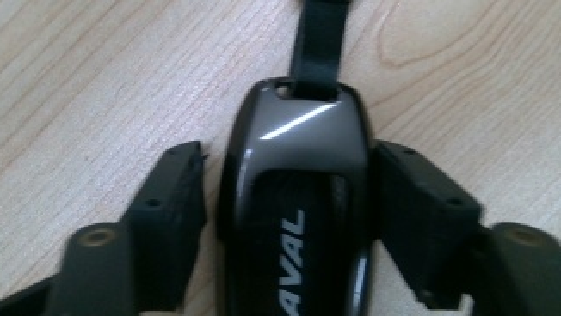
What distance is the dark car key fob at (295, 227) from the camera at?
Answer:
Roughly 3.3 inches
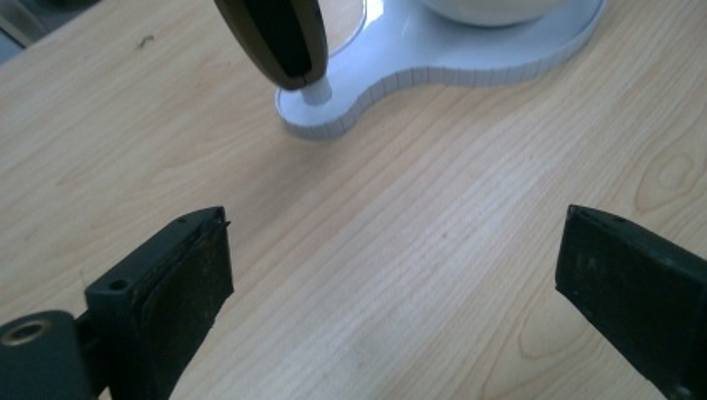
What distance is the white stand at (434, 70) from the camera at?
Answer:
Roughly 9.4 inches
